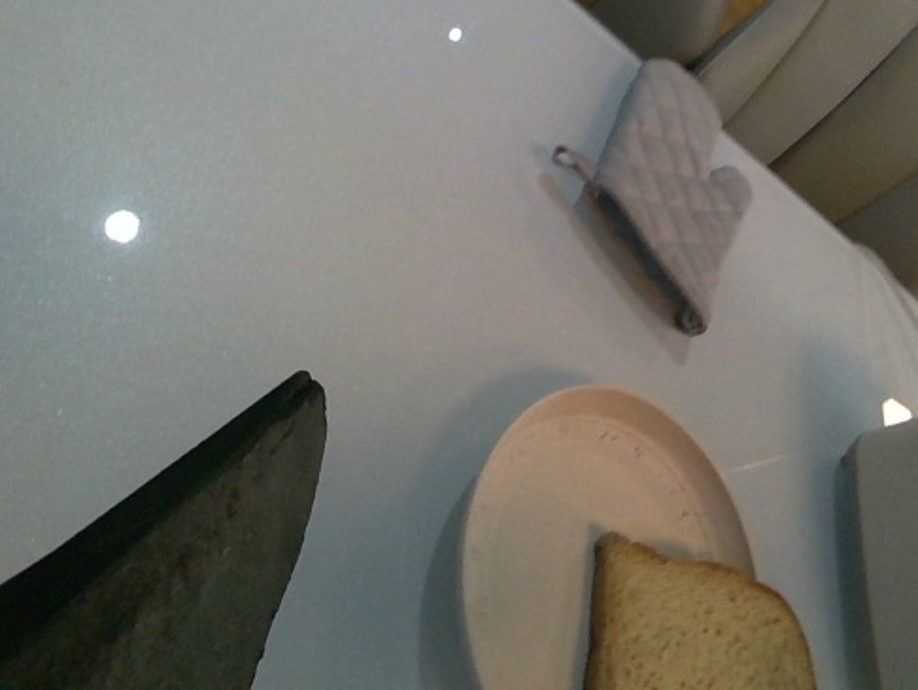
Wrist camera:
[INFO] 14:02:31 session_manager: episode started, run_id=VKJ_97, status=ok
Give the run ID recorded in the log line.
The run ID is VKJ_97.
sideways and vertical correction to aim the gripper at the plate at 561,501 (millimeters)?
left 7; down 267
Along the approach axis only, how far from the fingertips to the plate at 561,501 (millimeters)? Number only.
218
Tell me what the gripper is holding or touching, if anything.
The gripper doesn't appear to be holding or touching anything.
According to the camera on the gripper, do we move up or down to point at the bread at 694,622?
down
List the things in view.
A slice of bread, a pale pinkish plate, a quilted oven mitt, a white table, a dark gripper finger, part of a grey object and some beige seating are in view.
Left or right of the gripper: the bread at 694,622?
right
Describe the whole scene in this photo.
A glossy white table holds a pale pinkish plate with a slice of bread on it, and a quilted oven mitt lies near the table's far edge. A dark, pointed gripper finger reaches in from the lower left, and part of a grey object shows at the right edge. Beige, curved seating is visible beyond the table.
